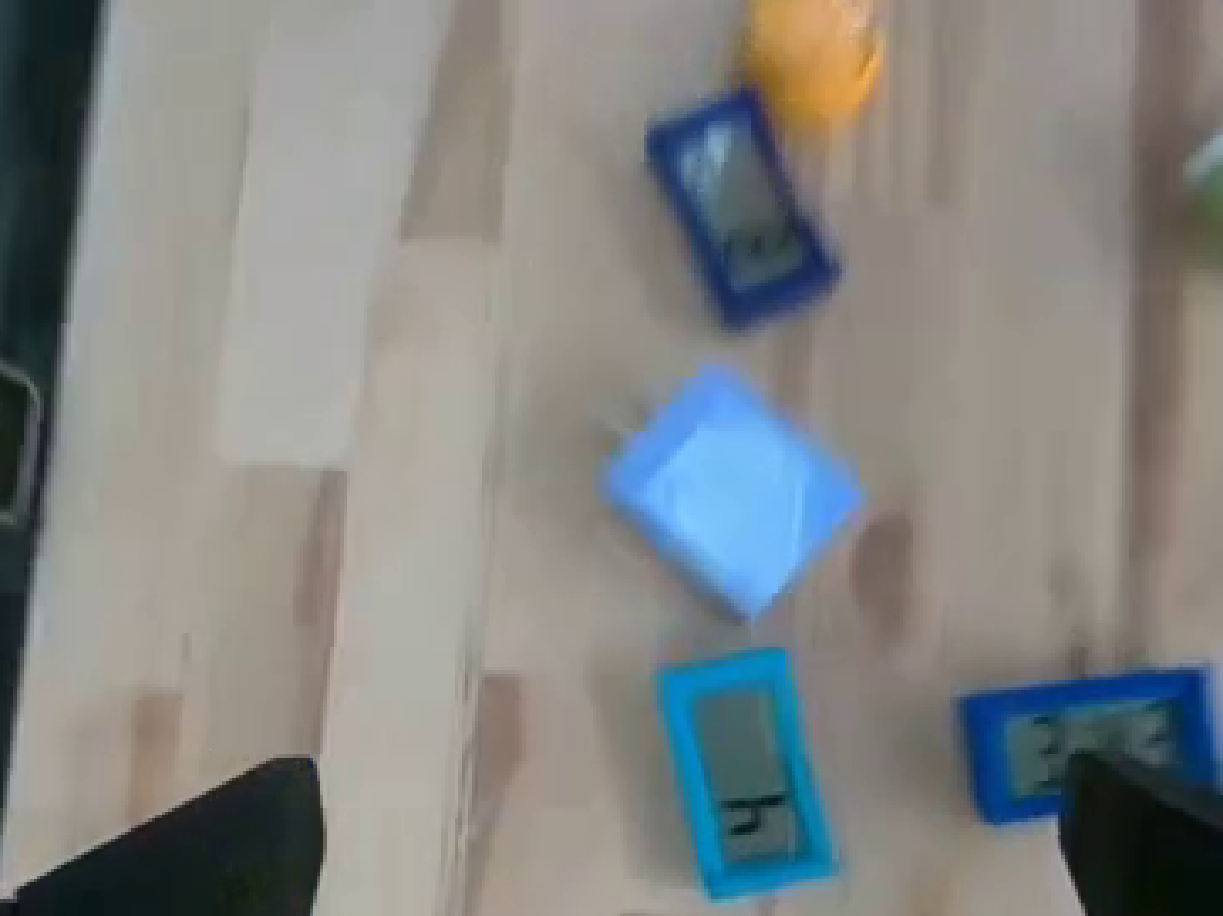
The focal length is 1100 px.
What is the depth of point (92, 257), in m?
0.335
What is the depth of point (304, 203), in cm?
33.1
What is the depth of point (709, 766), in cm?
29.3
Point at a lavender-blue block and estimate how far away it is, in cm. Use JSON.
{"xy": [736, 489], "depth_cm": 28.5}
